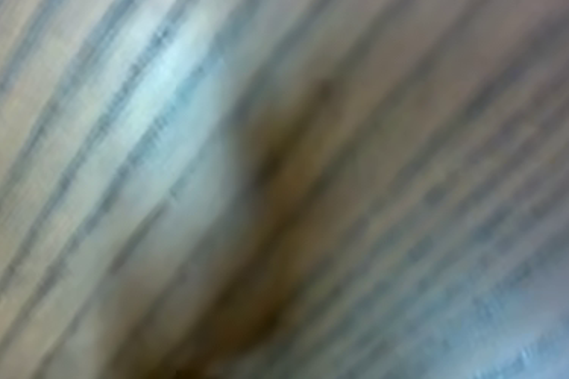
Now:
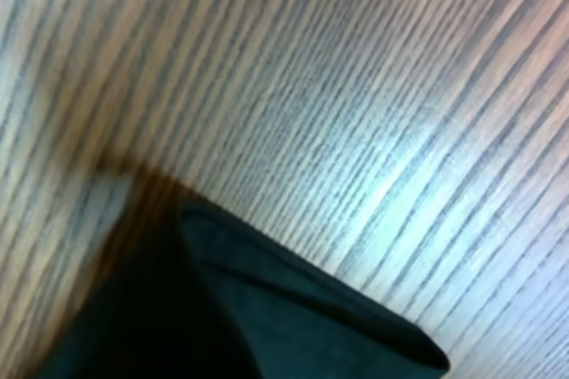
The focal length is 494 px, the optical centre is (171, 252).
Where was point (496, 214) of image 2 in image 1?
out of view
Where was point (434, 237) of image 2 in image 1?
out of view
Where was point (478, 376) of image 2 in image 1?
out of view
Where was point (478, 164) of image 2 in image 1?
out of view
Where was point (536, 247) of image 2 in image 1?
out of view
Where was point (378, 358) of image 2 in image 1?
out of view
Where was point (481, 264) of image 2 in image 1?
out of view
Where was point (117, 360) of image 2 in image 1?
out of view
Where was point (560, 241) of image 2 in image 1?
out of view
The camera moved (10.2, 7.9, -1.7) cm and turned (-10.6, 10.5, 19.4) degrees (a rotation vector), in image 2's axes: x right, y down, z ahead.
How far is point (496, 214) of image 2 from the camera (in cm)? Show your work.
Same point in image 1: out of view, so can't triangulate
Depth ~ 17.8 cm
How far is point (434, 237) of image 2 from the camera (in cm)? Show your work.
Same point in image 1: out of view, so can't triangulate
Depth ~ 18.1 cm
